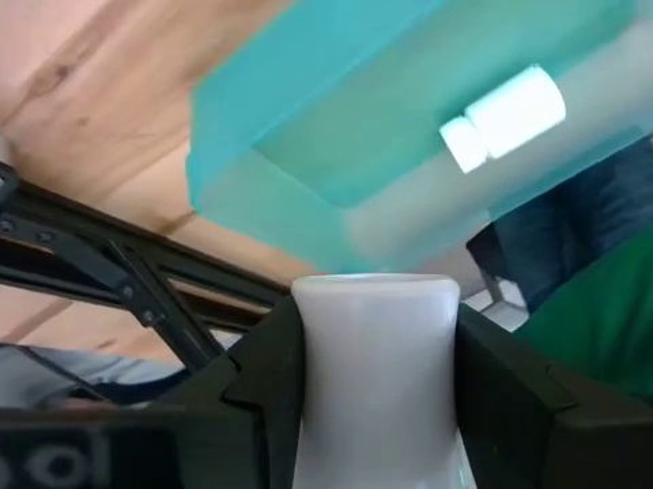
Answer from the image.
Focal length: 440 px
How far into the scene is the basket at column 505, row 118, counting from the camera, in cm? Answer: Around 27 cm.
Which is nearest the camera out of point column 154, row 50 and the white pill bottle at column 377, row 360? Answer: The white pill bottle at column 377, row 360.
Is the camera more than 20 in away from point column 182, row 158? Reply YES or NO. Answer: NO.
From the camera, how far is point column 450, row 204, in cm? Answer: Around 33 cm.
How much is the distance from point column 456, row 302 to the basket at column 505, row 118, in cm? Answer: Around 22 cm.
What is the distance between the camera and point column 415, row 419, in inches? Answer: Around 4 in.
